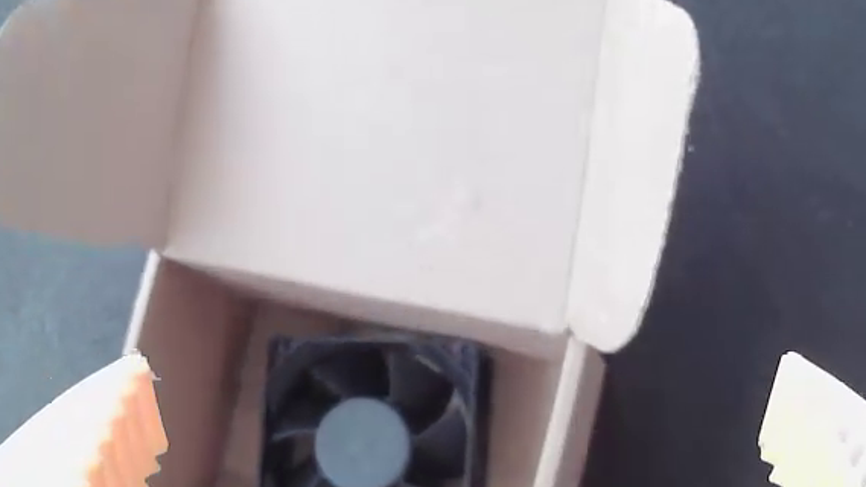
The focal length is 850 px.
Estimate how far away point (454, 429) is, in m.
0.334
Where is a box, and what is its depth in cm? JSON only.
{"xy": [344, 140], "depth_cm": 29.3}
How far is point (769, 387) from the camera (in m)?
0.333
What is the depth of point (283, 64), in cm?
30.0
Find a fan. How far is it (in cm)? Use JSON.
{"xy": [375, 422], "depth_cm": 33.4}
